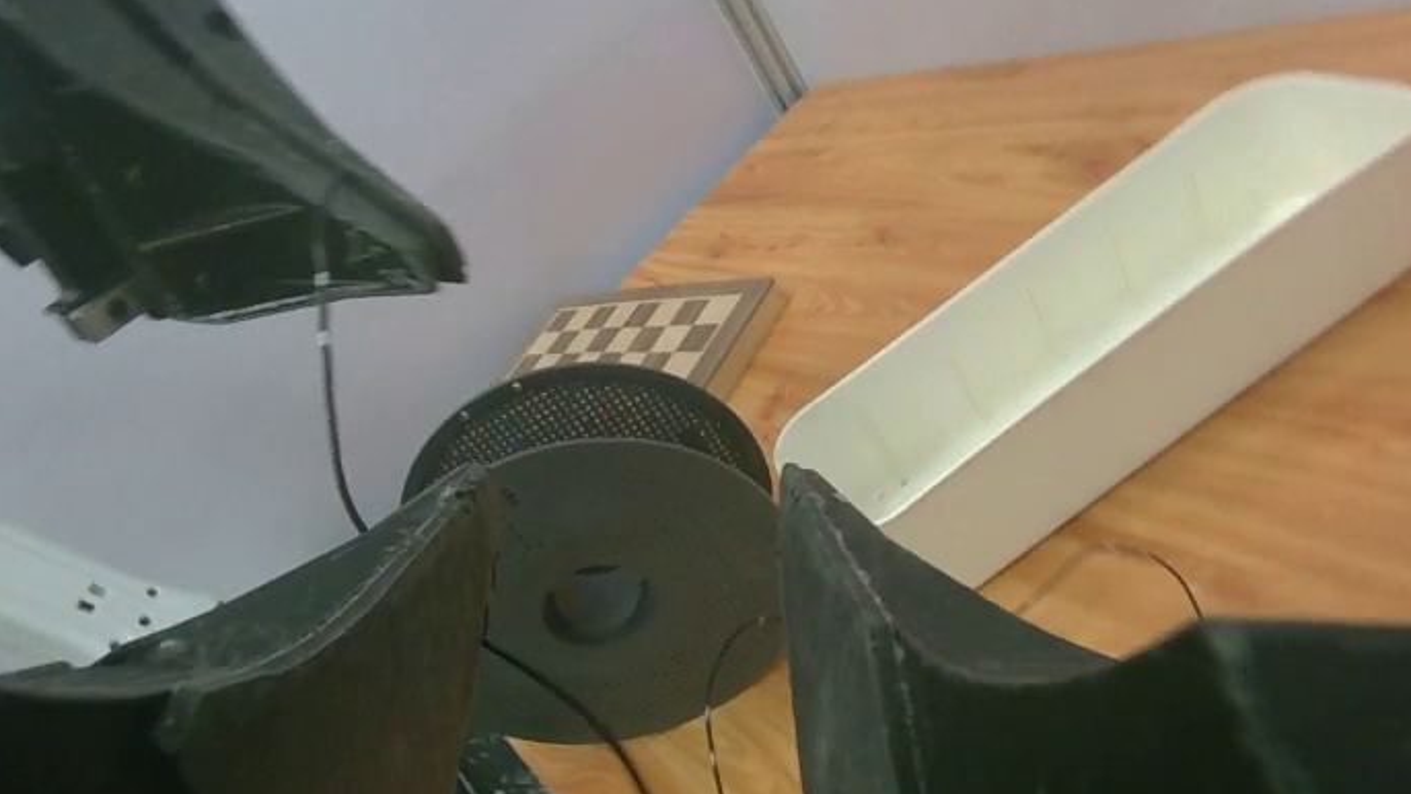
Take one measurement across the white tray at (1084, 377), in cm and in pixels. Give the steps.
Physical size ≈ 12.4 cm
Opposite edges: (1055, 221), (1202, 417)
Apparent size = √((1202 − 1055)² + (417 − 221)²) = 245 px
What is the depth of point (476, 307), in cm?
87.3
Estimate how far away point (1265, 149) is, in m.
0.473
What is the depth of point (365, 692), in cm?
8.8
